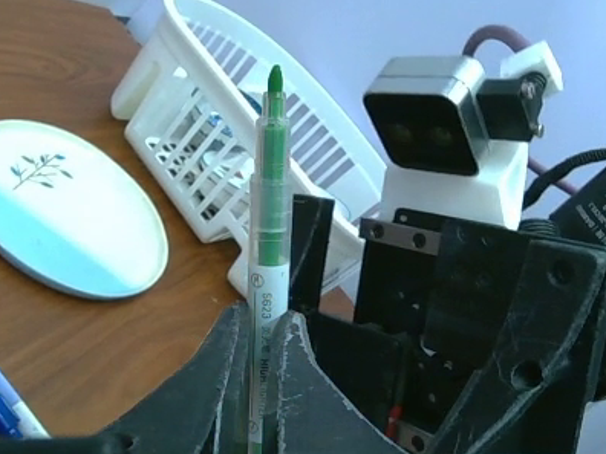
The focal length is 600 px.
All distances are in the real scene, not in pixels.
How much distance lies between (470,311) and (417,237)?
3.9 centimetres

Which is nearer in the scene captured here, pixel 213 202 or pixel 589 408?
pixel 213 202

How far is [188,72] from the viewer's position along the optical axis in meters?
0.629

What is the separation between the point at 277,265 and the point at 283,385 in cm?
4.6

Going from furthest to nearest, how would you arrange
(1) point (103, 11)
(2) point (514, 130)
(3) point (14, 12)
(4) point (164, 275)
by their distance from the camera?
(1) point (103, 11), (3) point (14, 12), (4) point (164, 275), (2) point (514, 130)

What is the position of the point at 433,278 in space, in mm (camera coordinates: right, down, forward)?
(49, 19, 224)

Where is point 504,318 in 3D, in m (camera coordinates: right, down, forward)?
(0.070, 0.032, 0.207)

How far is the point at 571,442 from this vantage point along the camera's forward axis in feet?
0.599

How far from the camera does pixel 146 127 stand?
68.7 centimetres

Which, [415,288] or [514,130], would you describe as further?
[415,288]

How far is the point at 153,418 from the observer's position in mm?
79

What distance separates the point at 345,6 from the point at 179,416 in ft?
2.863

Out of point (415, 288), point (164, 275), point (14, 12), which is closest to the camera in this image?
point (415, 288)

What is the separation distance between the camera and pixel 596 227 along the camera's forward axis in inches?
9.88

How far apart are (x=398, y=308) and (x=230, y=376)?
0.524 ft

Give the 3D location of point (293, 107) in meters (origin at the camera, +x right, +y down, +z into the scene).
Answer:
(-0.016, -0.181, 0.907)

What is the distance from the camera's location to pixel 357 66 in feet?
2.902

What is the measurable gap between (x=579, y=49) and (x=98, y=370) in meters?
0.691

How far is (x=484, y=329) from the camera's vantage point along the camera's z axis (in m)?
0.211

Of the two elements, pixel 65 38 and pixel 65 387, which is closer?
pixel 65 387

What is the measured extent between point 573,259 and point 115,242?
460 millimetres

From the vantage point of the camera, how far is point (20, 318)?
440 mm

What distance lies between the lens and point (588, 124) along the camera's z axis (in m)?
0.780
